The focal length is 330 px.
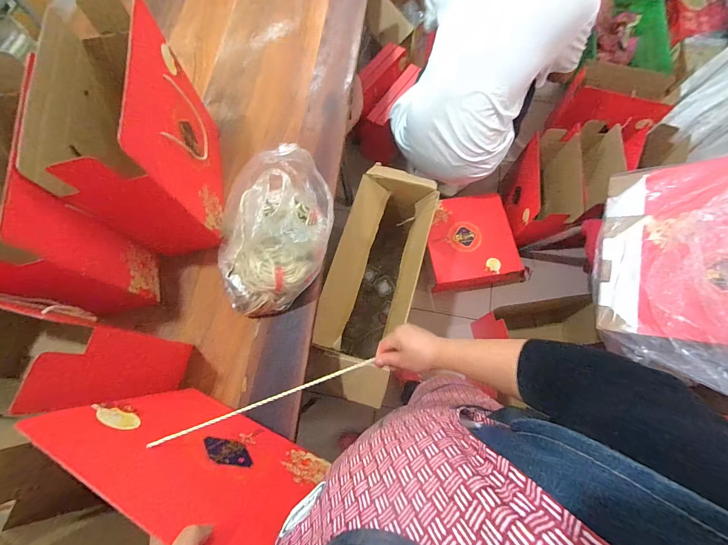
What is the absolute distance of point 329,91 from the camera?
3.035 feet

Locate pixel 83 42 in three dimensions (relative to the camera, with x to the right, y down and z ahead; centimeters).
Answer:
(-54.0, -44.3, 62.7)

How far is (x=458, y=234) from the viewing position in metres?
1.310

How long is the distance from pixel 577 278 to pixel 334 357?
1070mm

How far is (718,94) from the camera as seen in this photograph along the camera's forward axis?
1149mm

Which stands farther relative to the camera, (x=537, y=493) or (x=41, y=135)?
(x=41, y=135)

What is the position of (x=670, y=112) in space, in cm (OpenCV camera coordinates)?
(124.1, -64.9, 132.0)

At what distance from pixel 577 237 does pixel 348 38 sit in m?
1.039

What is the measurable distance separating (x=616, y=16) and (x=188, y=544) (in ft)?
7.858

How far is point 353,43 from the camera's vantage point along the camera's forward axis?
98.3 cm

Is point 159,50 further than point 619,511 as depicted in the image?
Yes

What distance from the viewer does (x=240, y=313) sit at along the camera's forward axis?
713 mm

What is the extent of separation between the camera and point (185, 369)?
68.2cm

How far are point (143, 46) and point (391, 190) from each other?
69.6cm

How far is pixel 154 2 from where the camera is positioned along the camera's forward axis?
1.078m

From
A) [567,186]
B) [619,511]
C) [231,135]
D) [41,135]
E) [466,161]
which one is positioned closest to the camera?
[619,511]

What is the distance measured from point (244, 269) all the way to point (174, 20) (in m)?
0.952

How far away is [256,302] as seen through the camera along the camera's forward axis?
682mm

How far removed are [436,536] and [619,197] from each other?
3.936ft

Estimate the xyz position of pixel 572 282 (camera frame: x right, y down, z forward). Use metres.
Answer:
(0.851, 0.041, 1.325)

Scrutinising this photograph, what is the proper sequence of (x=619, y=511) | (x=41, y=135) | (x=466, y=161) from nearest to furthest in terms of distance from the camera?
(x=619, y=511), (x=41, y=135), (x=466, y=161)

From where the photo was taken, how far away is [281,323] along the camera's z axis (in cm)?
71.7

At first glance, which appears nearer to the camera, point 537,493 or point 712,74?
point 537,493
